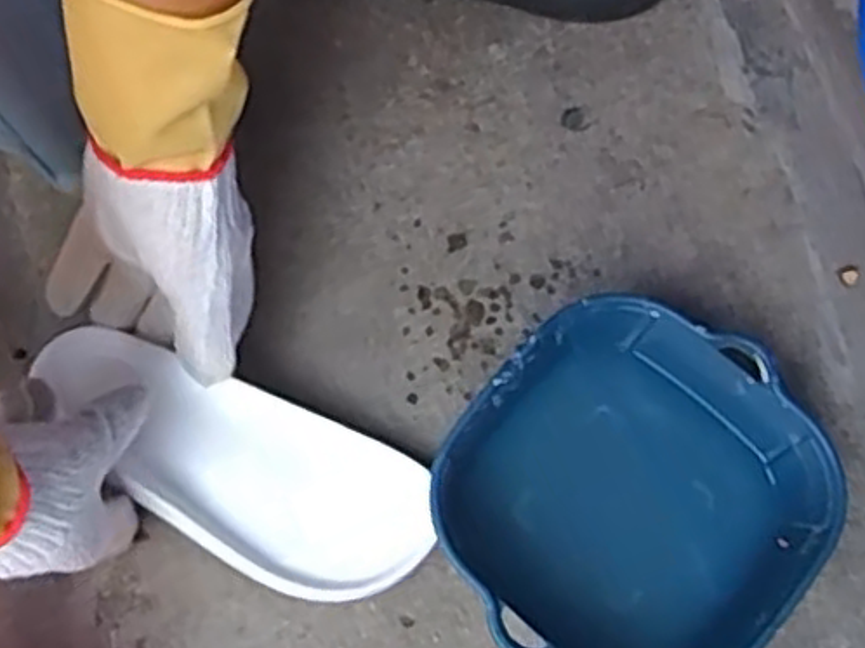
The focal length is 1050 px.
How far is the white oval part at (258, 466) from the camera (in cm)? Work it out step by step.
Edges: (30, 374), (428, 556)
True size ≈ 24.9 cm
Apparent size = √((428 − 30)² + (556 − 374)²) = 438 px
Depth = focal length × true size ÷ apparent size = 1050 × 24.9 ÷ 438 = 59.7 cm
